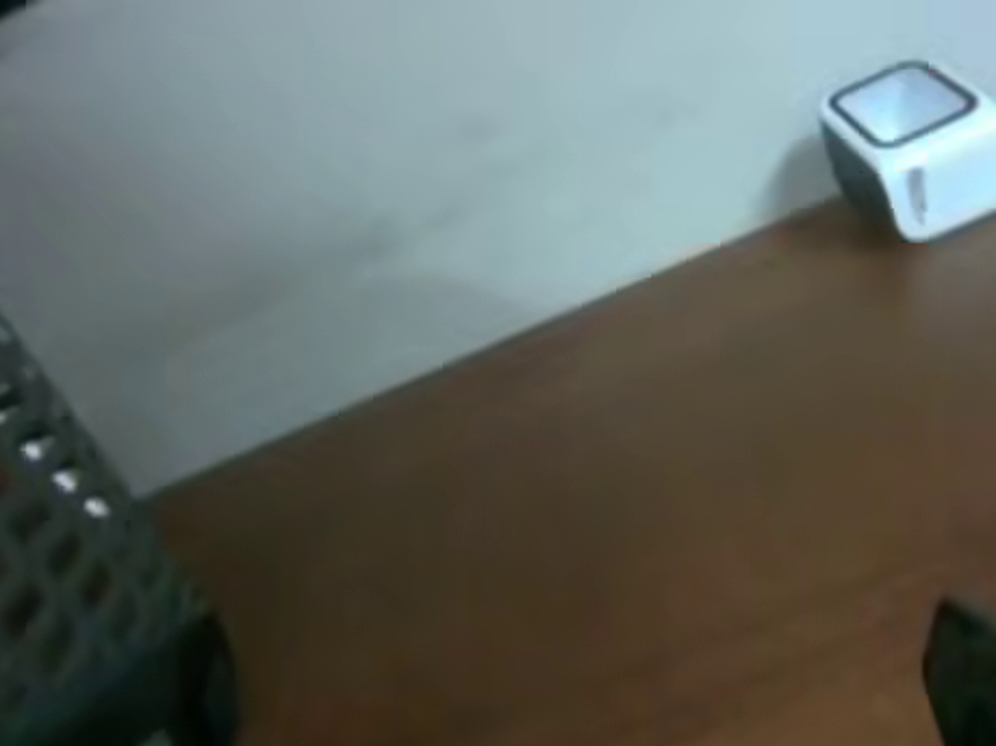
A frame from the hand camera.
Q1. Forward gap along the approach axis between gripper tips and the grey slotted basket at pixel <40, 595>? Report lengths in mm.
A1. 173 millimeters from the fingertips.

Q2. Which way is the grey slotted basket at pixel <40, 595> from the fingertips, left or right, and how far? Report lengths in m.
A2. For the grey slotted basket at pixel <40, 595>: 0.249 meters to the left.

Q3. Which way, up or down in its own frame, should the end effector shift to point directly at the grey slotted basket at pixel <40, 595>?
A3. To aim directly at the grey slotted basket at pixel <40, 595>, the end effector must shift, in its own frame, down.

